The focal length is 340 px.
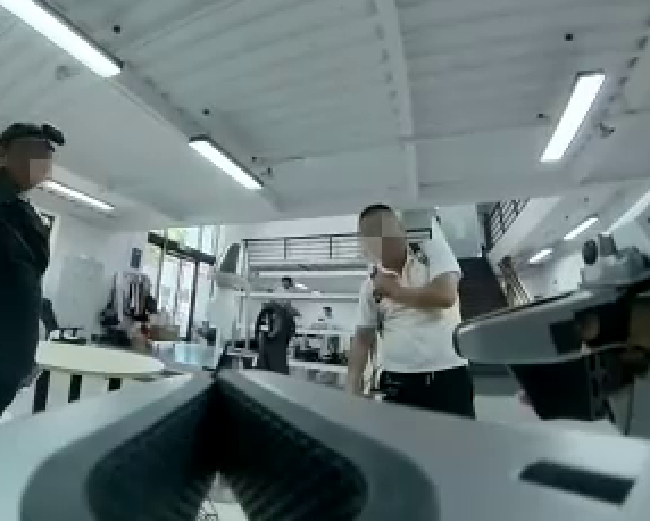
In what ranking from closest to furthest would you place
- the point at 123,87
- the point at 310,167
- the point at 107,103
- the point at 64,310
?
the point at 123,87
the point at 107,103
the point at 310,167
the point at 64,310

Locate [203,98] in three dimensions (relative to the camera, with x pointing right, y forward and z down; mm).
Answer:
(-1020, 2661, -1430)

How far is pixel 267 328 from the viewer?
1472 millimetres

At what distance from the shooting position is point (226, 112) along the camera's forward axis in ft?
9.505

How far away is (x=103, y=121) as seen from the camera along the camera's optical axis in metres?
2.778

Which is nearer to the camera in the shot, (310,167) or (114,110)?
(114,110)

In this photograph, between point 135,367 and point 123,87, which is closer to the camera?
point 135,367

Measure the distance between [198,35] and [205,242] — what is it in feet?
13.752

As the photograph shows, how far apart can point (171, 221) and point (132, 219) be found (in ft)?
2.457

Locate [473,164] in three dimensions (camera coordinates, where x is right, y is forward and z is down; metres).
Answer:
(1.857, 4.168, -1.106)

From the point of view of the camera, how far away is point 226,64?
2278mm

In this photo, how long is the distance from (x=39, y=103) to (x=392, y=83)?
334.5 centimetres

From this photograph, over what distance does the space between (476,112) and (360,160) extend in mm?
1347

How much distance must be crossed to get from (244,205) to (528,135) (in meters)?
3.761

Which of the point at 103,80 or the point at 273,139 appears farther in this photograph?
the point at 273,139

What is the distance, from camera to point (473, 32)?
84.50 inches

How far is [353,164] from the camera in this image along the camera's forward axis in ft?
13.319

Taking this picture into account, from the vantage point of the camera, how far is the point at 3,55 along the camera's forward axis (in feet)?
5.358

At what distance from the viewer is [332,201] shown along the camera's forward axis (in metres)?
4.925

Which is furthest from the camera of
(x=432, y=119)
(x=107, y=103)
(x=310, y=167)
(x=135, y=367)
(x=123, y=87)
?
(x=310, y=167)

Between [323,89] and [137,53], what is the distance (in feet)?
5.124

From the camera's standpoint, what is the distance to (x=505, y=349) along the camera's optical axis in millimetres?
196

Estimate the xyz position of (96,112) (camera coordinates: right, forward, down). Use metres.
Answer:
(-2.174, 2.616, -1.438)
